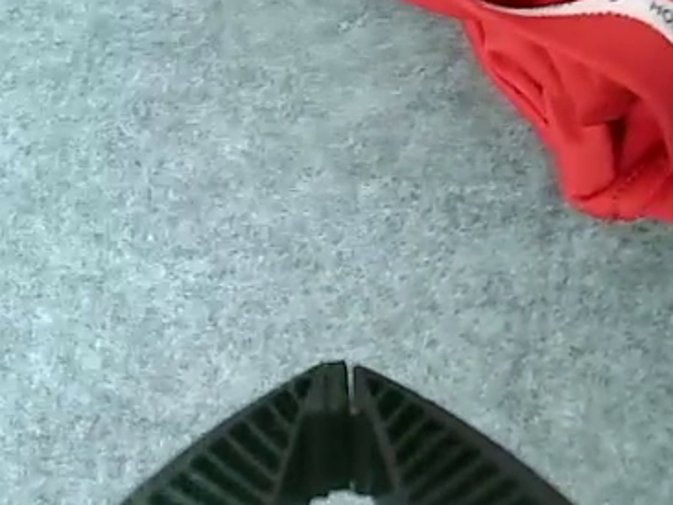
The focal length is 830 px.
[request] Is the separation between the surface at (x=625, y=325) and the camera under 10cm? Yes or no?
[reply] No
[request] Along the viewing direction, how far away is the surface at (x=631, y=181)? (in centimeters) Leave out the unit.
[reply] 23.6
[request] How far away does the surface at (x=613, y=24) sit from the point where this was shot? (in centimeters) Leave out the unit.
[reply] 19.8
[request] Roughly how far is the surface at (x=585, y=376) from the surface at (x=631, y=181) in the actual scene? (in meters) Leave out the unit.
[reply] 0.062
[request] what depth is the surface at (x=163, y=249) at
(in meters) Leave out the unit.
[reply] 0.299
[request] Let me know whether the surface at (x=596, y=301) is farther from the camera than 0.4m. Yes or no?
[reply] No
